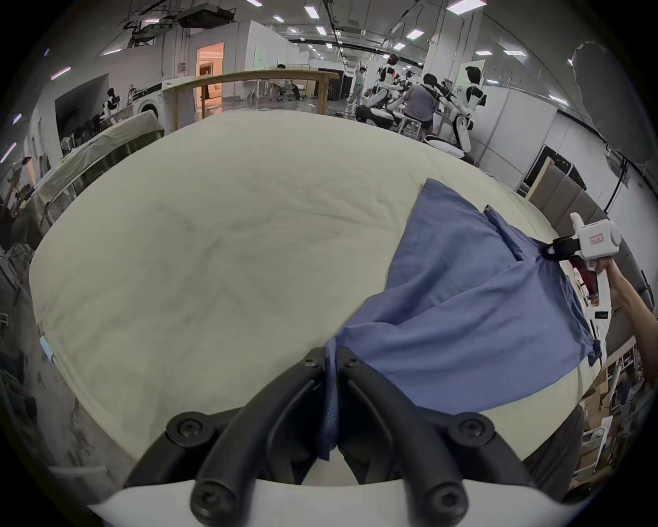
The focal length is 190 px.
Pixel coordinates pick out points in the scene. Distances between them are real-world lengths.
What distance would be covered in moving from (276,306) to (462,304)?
16.9cm

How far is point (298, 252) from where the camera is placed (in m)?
0.18

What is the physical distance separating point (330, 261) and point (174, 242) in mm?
169

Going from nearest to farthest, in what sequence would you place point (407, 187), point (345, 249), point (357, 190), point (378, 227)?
point (345, 249) < point (378, 227) < point (357, 190) < point (407, 187)

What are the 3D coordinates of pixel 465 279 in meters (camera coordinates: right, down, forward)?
(0.150, 0.017, 0.181)

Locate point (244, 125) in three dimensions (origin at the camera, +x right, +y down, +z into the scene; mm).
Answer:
(-289, -474, 519)

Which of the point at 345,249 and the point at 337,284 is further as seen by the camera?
the point at 345,249

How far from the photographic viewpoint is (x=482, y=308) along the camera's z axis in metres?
0.15

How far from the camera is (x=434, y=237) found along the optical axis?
0.718 ft

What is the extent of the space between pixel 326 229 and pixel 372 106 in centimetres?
386.0

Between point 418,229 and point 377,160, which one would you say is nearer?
point 418,229

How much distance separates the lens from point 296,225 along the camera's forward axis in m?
0.21

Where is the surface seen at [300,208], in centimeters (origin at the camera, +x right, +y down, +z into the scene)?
(-3.5, -6.8, 23.0)

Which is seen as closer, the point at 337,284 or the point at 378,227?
the point at 337,284

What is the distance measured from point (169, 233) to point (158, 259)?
40 mm

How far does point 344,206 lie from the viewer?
24.7cm

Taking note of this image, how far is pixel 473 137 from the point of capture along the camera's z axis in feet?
7.94

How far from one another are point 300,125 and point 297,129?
7.3 cm

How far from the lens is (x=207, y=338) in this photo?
0.12 m

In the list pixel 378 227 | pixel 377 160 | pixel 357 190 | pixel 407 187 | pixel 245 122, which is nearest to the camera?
pixel 378 227

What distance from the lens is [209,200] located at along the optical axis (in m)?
0.22

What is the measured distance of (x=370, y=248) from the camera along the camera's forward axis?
0.20 metres

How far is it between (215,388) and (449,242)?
0.27 metres
